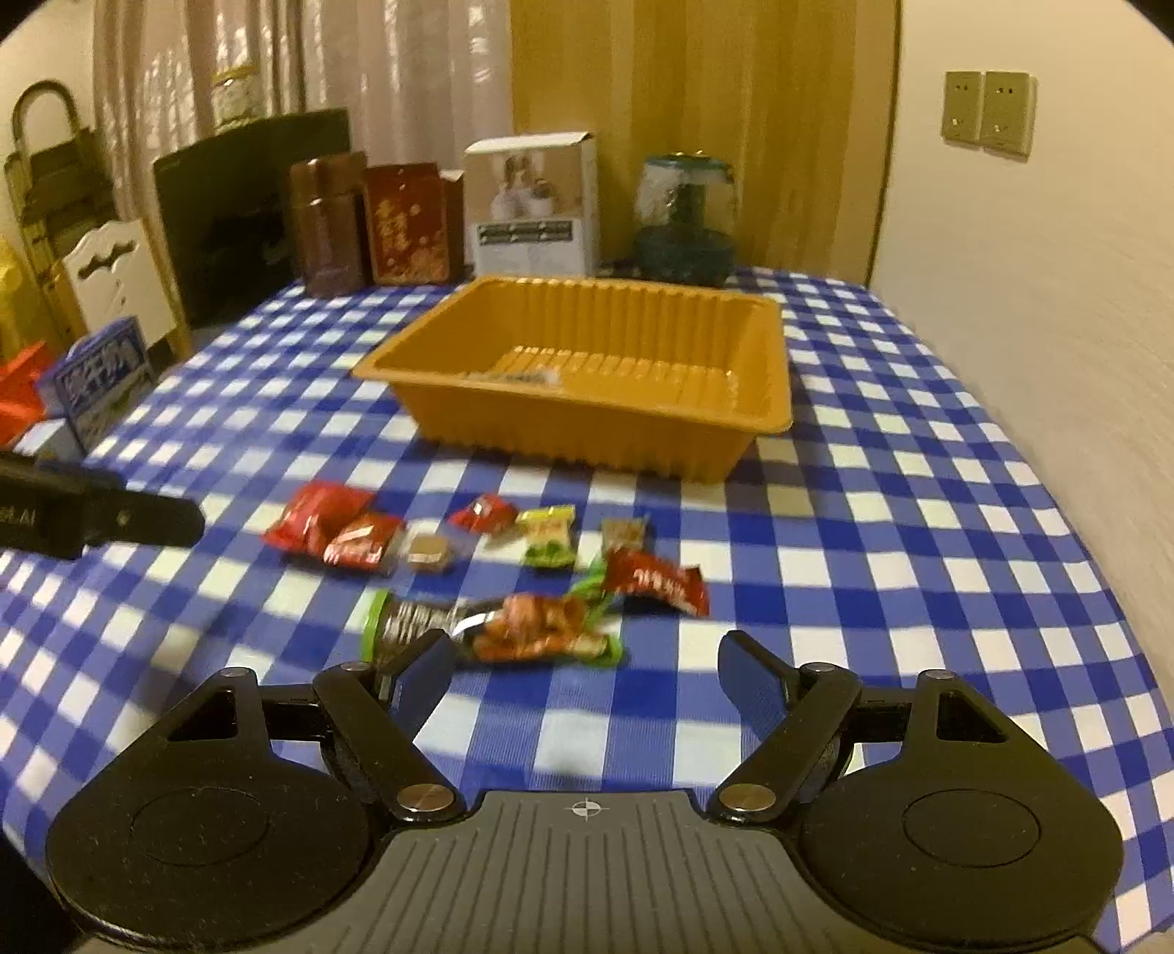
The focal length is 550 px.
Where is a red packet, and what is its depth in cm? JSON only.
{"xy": [633, 571], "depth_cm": 25.4}
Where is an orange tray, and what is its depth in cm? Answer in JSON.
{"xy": [670, 379], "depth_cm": 44.3}
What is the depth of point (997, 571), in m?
0.268
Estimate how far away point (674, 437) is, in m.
0.309
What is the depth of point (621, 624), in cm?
25.5
